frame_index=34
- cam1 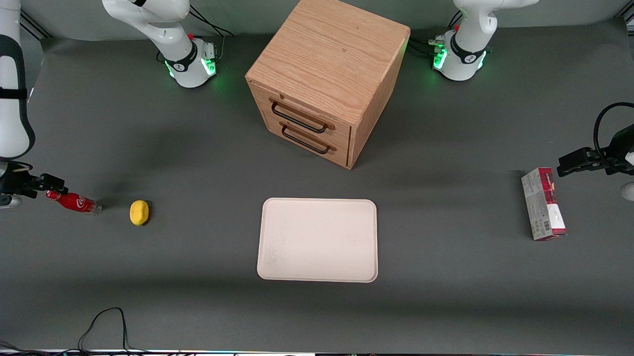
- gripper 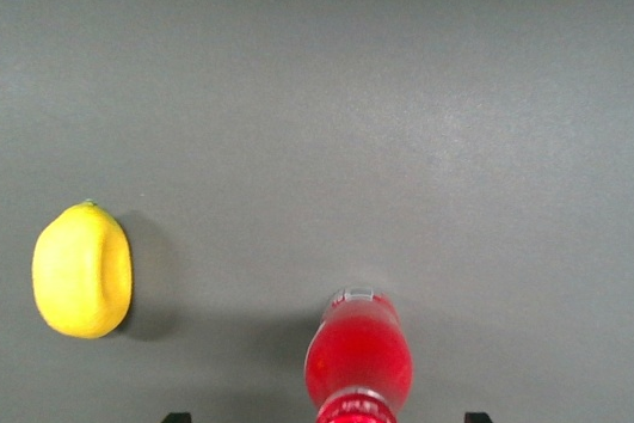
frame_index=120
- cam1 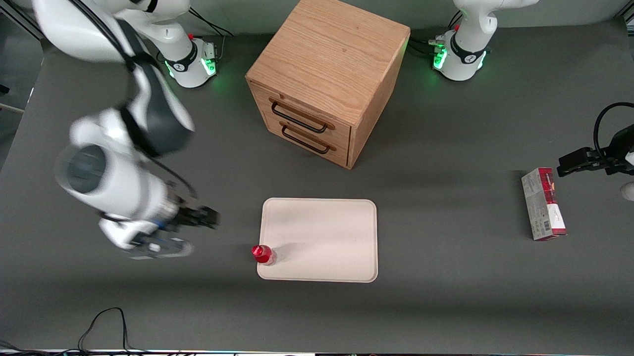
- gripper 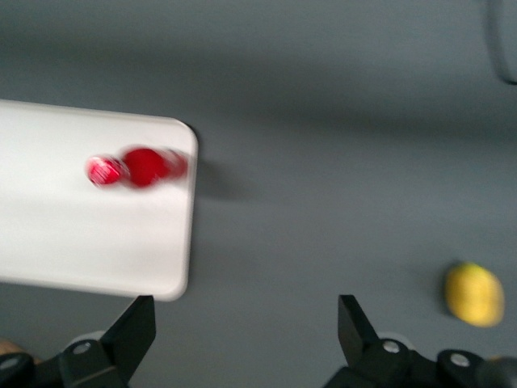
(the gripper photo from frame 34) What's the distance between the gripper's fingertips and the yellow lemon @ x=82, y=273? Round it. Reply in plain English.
The yellow lemon @ x=82, y=273 sits 19 centimetres from the gripper's fingertips.
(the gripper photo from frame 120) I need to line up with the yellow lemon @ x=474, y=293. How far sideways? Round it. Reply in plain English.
Measured left/right from the fingertips, the yellow lemon @ x=474, y=293 sits 30 centimetres to the right.
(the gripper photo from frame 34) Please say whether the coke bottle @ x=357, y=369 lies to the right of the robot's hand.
yes
